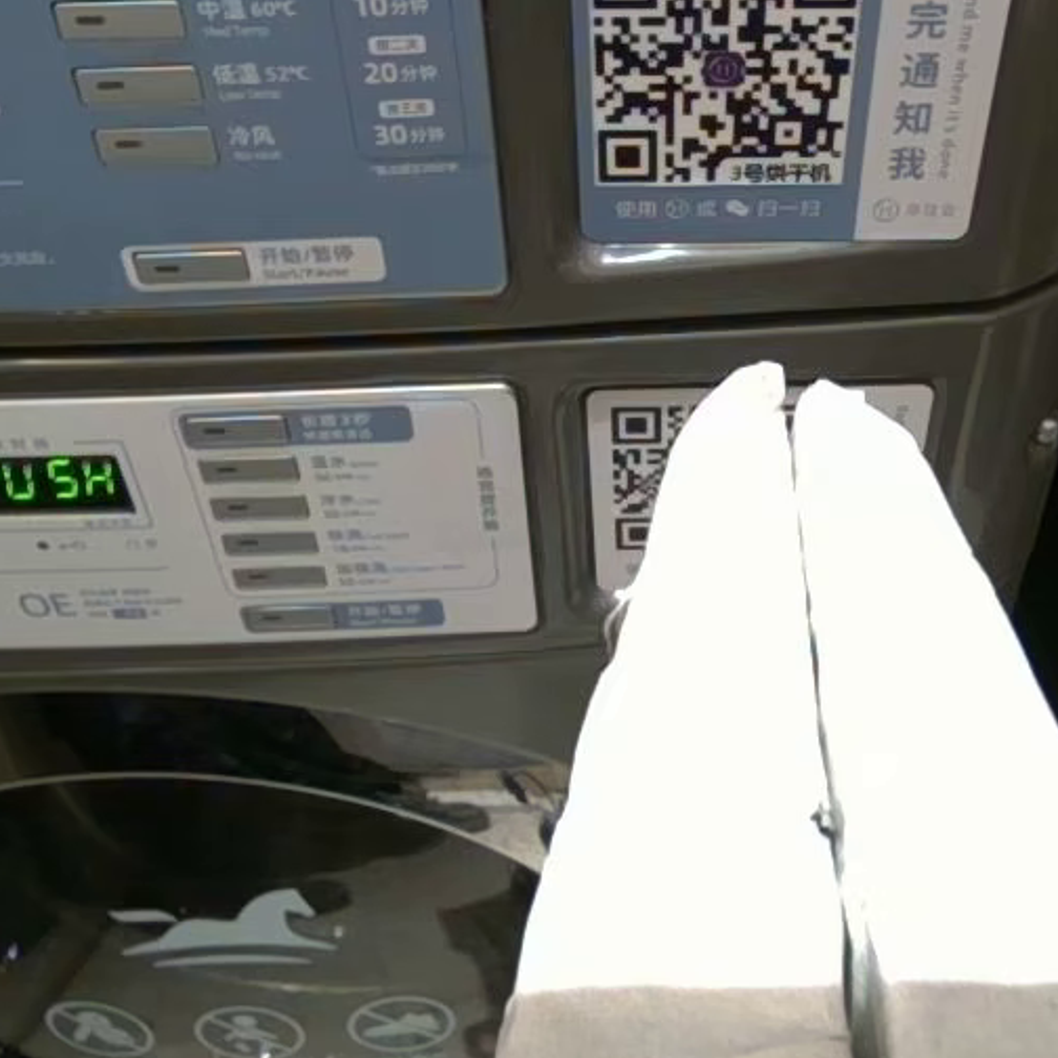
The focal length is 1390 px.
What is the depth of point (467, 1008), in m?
0.673
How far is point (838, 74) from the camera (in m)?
0.322
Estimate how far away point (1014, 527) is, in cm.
46.1
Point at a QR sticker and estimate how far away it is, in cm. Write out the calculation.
Pixel: (721, 22)
Endpoints: (593, 62), (857, 62)
Size in pixels = 857 - 593 = 264 px
Real size ≈ 6.1 cm
Distance from the camera = focal length × real size / size in pixels = 1390 × 6.1 / 264 = 32.1 cm
